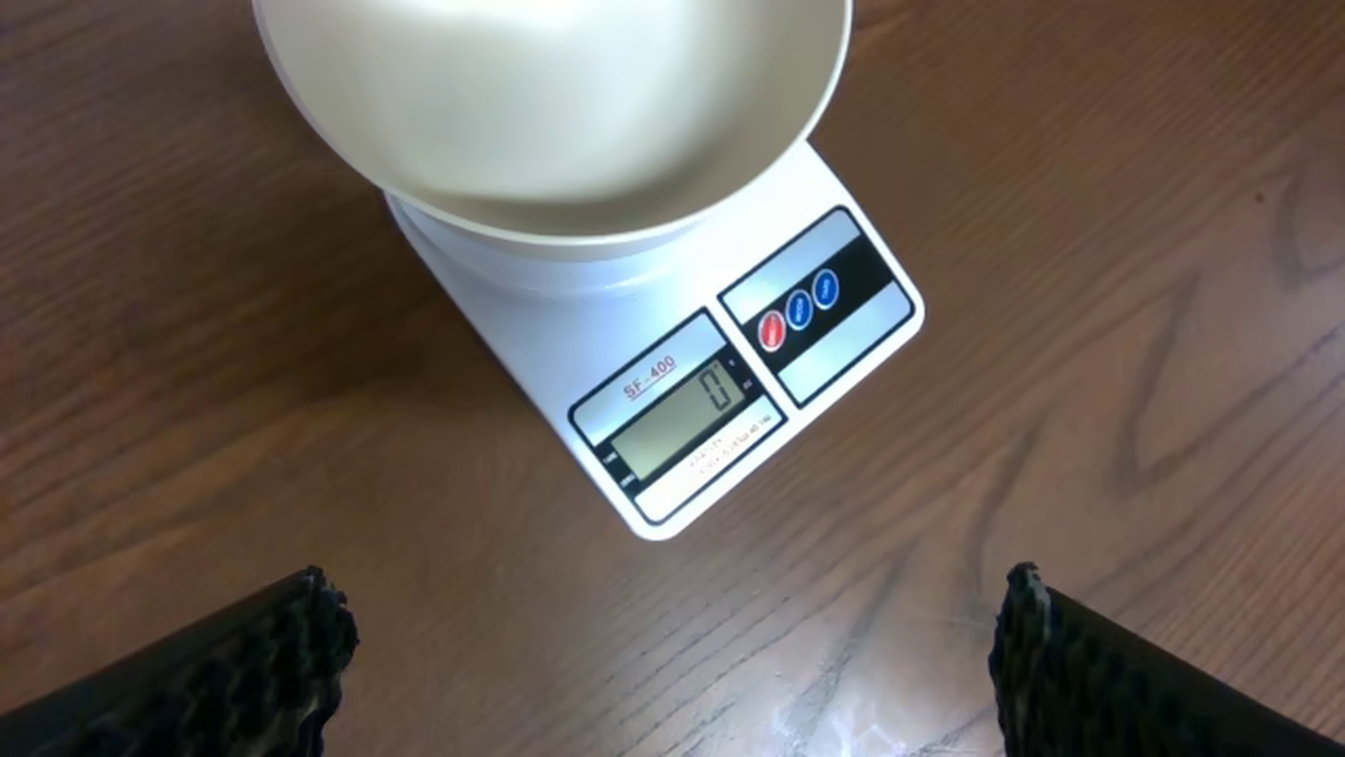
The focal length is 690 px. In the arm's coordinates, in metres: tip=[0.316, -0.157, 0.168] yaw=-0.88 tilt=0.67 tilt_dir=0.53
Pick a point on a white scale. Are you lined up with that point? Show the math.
White scale: at (684, 348)
Spot straight below the gripper: (616, 555)
Offset right in the picture ≈ 0.022 m
Offset up in the picture ≈ 0.079 m
Picture right, in the arm's axes = (cos(yaw), sin(yaw)) = (cos(-0.88), sin(-0.88)) = (0.637, -0.771)
Picture up, in the arm's axes = (-sin(yaw), cos(yaw)) = (0.771, 0.637)
Move = offset right × picture right + offset up × picture up = 0.022 × (0.637, -0.771) + 0.079 × (0.771, 0.637) = (0.075, 0.033) m
New position = tip + move = (0.316, -0.157) + (0.075, 0.033) = (0.391, -0.124) m
Length of the move = √(0.075² + 0.033²) = 0.082 m
Lined up (within 0.02 m)? 0.082 ≥ 0.02, so no
